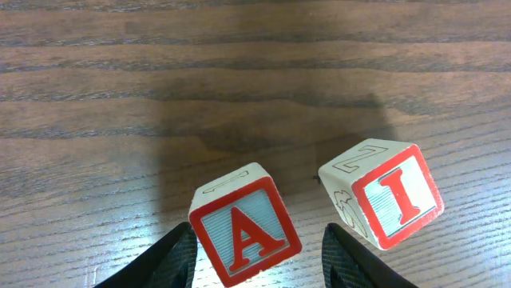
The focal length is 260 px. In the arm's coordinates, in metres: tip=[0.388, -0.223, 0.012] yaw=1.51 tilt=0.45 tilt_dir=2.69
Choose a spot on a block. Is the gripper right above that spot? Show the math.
Block: at (240, 220)
Going straight down, the gripper lands at: (255, 236)
Offset right in the picture: about -0.007 m
Offset up in the picture: about 0.010 m
Picture right, in the arm's axes = (cos(yaw), sin(yaw)) = (cos(1.51), sin(1.51)) = (0.061, 0.998)
Picture up, in the arm's axes = (-sin(yaw), cos(yaw)) = (-0.998, 0.061)
Move = offset right * picture right + offset up * picture up = -0.007 * (0.061, 0.998) + 0.010 * (-0.998, 0.061) = (-0.010, -0.006) m
Goal = tip + move = (0.388, -0.223) + (-0.010, -0.006) = (0.378, -0.229) m
Length of the move = sqrt((-0.010)^2 + (-0.006)^2) = 0.012 m
Lined up (within 0.02 m)? 0.012 < 0.02, so yes
